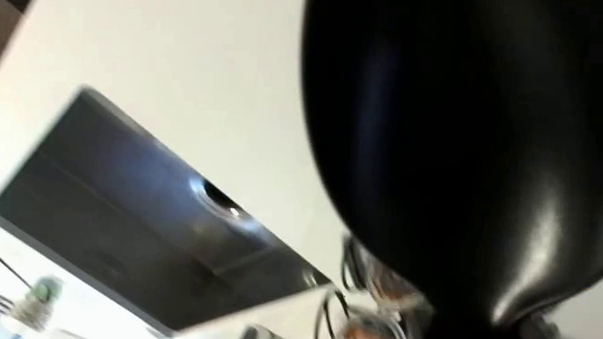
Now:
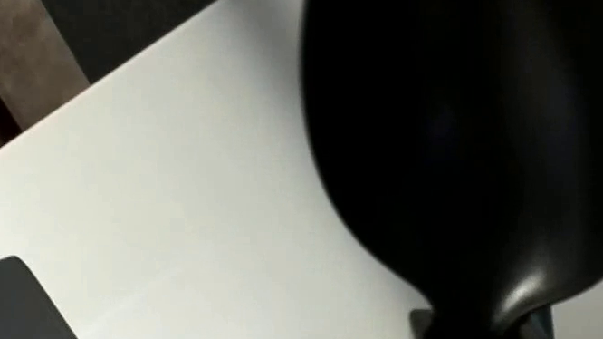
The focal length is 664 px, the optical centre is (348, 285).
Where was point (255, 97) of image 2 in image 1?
out of view
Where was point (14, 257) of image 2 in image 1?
[86, 87]
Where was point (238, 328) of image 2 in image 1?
[281, 20]
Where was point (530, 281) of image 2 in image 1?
moved
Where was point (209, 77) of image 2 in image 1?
out of view
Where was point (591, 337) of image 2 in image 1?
out of view
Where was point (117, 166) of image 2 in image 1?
out of view
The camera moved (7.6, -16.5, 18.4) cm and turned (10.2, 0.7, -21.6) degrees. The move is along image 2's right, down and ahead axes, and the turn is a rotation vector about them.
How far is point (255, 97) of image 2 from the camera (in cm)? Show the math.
Same point in image 1: out of view, so can't triangulate
Depth ≈ 30.7 cm
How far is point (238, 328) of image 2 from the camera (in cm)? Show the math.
Same point in image 1: (281, 20)
Lens distortion: small
Without the rotation = (281, 20) rotated by (-10.2, -0.7, 21.6) degrees = (352, 140)
Disparity in y = 140 - 328 = -188 px
Pixels from centre = 140 - 285 = -145 px
Depth = (focal length · move down - pixels from centre · move ahead) / disparity = (664 · (-16.5) - (-145) · 18.4) / (-188) = (-10956 - (-2668)) / (-188) = -8288 / (-188) = 44.1 cm
